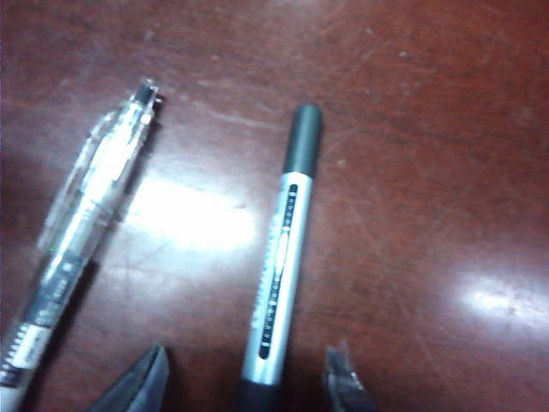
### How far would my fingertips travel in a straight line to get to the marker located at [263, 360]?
About 0.5 cm

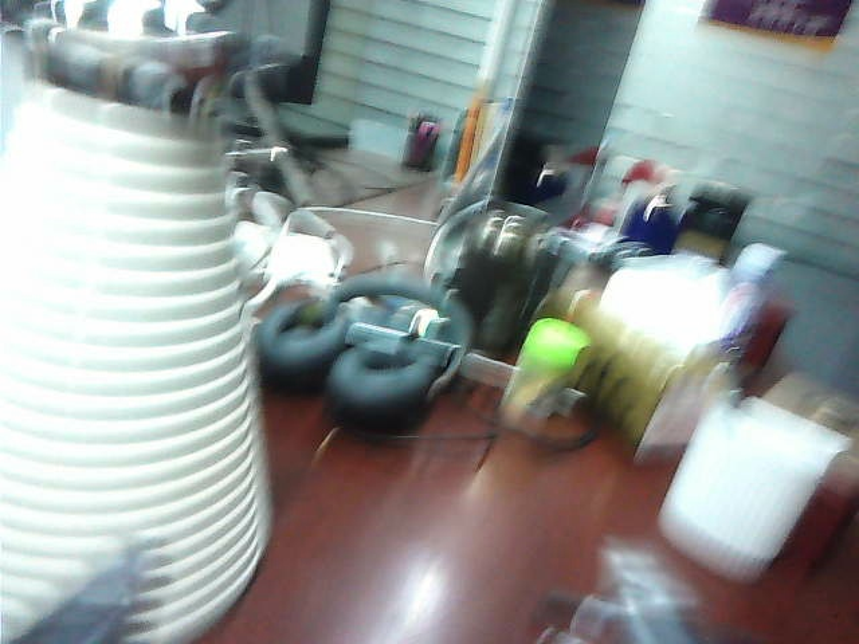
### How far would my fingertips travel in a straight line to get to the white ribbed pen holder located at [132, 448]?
About 20.1 cm

